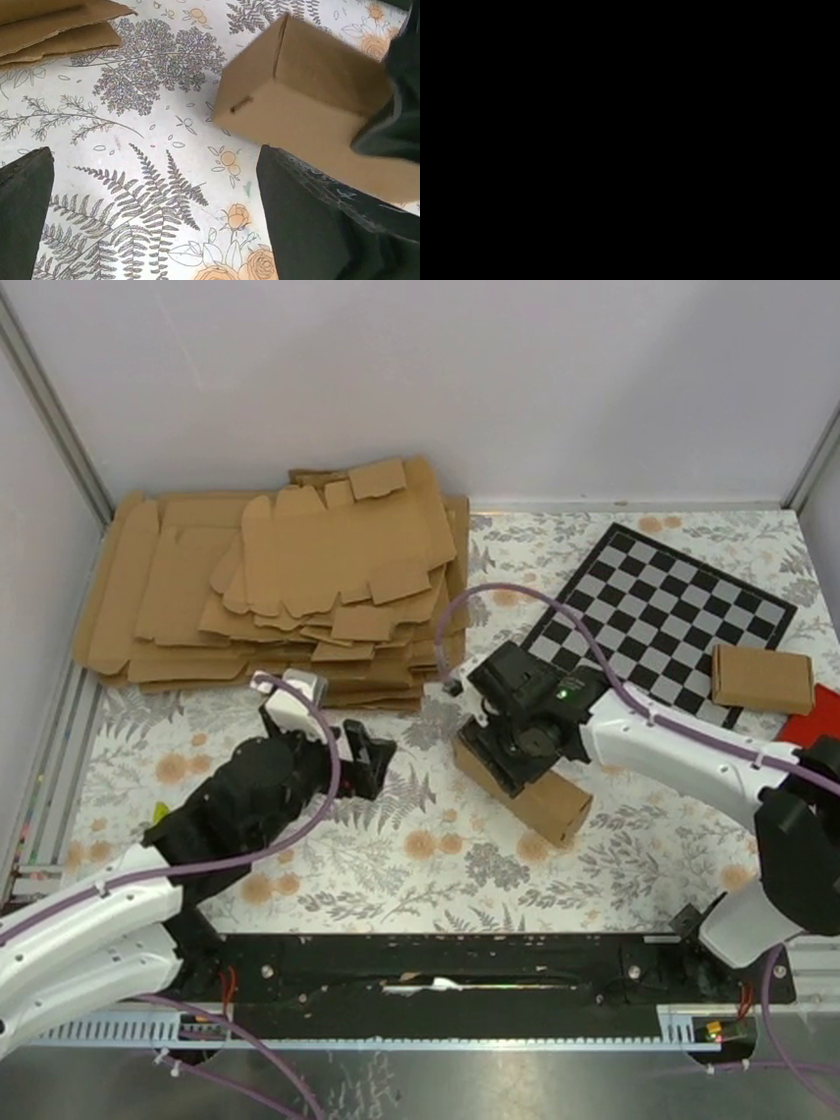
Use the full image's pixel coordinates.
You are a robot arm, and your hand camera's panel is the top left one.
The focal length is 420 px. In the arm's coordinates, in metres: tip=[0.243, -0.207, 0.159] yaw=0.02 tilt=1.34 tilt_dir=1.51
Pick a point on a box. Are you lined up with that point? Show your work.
Box: at (303, 89)
Spot straight below the gripper: (89, 226)
Error right in the image ≈ 0.103 m
Error up in the image ≈ 0.066 m
Image right, in the arm's axes = (cos(yaw), sin(yaw)) = (cos(0.02), sin(0.02)) = (1.000, 0.020)
Image up, in the arm's axes = (-sin(yaw), cos(yaw)) = (-0.020, 1.000)
Move = error right * image right + error up * image up = 0.103 * (1.000, 0.020) + 0.066 * (-0.020, 1.000) = (0.102, 0.068) m
Goal = tip + move = (0.243, -0.207) + (0.102, 0.068) = (0.345, -0.139) m
Length of the move = sqrt(0.102^2 + 0.068^2) = 0.123 m
Lined up (within 0.02 m)? 0.123 >= 0.02, so no
